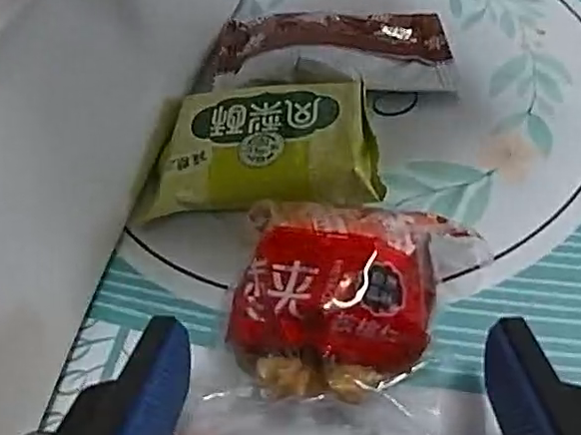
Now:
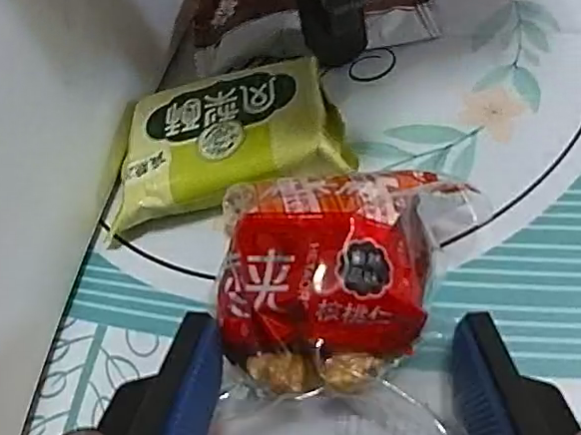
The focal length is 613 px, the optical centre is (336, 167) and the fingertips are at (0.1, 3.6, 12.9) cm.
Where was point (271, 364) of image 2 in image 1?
[280, 367]
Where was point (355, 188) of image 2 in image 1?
[379, 218]
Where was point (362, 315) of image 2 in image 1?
[374, 331]
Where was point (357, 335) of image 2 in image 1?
[366, 348]
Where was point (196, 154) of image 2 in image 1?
[237, 158]
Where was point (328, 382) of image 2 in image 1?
[333, 389]
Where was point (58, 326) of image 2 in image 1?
[80, 325]
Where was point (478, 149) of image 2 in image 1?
[493, 189]
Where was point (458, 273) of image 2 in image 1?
[465, 302]
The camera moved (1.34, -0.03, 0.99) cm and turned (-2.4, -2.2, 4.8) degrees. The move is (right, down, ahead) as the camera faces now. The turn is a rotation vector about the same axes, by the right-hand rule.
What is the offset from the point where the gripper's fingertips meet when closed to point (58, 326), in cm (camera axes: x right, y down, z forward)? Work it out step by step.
Match in image 1: (80, 325)
Lens distortion: too large to triangulate
Estimated depth ≈ 14.9 cm
Right of the camera ≈ -7.5 cm
Down from the camera ≈ 4.3 cm
From the fingertips = (right, down, depth) - fingertips = (-7.5, 4.3, 14.9) - (0.1, 3.6, 12.9) = (-7.6, 0.7, 2.0) cm
Between the fingers? no
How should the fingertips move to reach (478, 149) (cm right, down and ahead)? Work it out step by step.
Match in image 1: (493, 189)
Lens distortion: small
With the camera's turn undone = (493, 189) rotated by (2.4, 2.2, -4.8) degrees = (519, 149)
Shift in x = 519 - 478 = 41 px
Pixels from centre = 519 - 336 = 183 px
Depth = (focal length × move right - pixels from centre × move ahead) / shift = (613 × 1.34 - 183 × 0.99) / 41 = (821.42 - 181.17) / 41 = 640.25 / 41 = 15.6 cm
Right of the camera = (x - centre x) × depth / focal length = (478 - 336) × 15.6 / 613 = 3.6 cm
Down from the camera = (y - centre y) × depth / focal length = (149 - 167) × 15.6 / 613 = -0.5 cm
From the fingertips = (right, down, depth) - fingertips = (3.6, -0.5, 15.6) - (0.1, 3.6, 12.9) = (3.5, -4.1, 2.7) cm
Between the fingers? no
